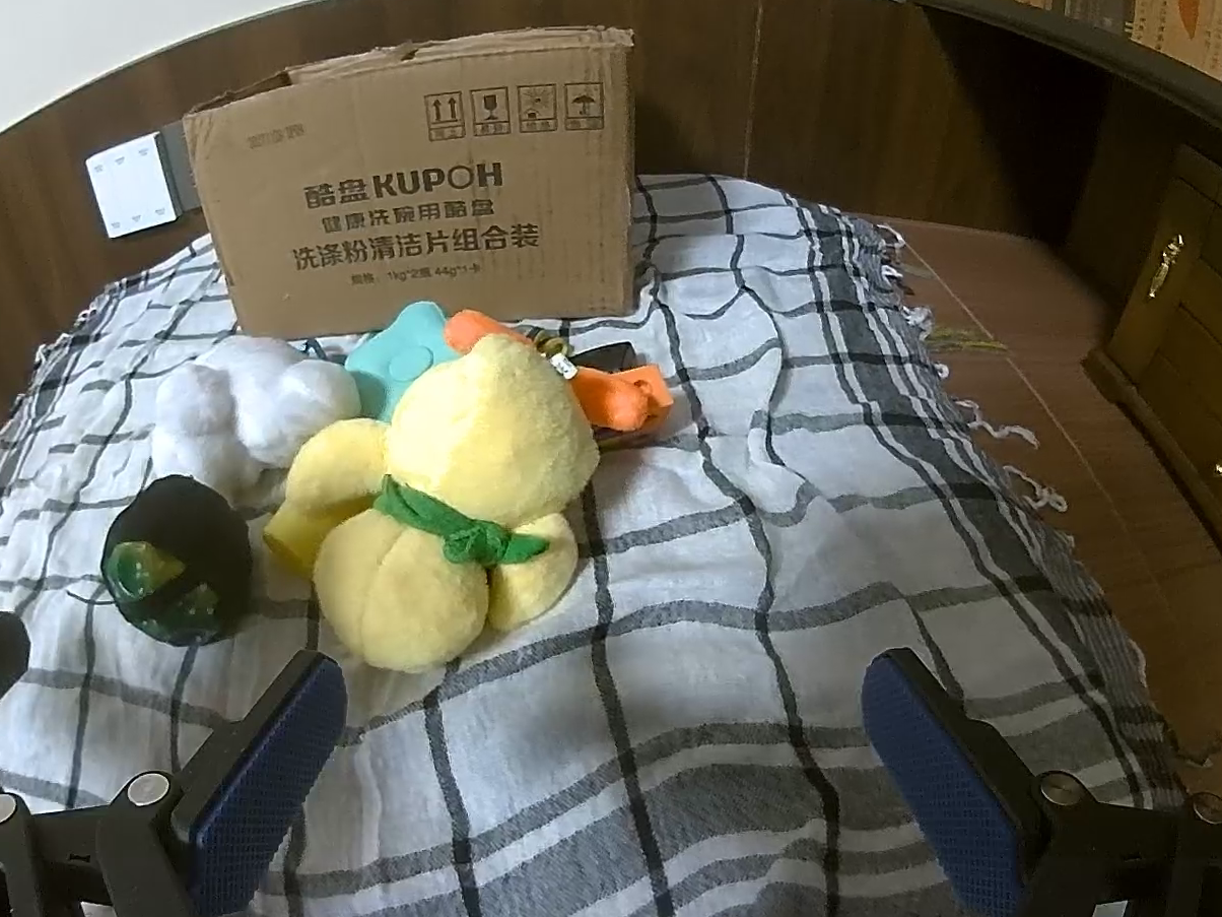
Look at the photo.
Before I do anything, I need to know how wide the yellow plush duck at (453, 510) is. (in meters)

0.103 meters

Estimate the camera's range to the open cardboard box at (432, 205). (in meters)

0.282 meters

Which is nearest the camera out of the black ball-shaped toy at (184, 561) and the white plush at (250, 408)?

the black ball-shaped toy

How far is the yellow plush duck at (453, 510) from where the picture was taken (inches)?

7.6 inches

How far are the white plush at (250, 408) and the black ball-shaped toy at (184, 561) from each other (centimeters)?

7.7 centimeters

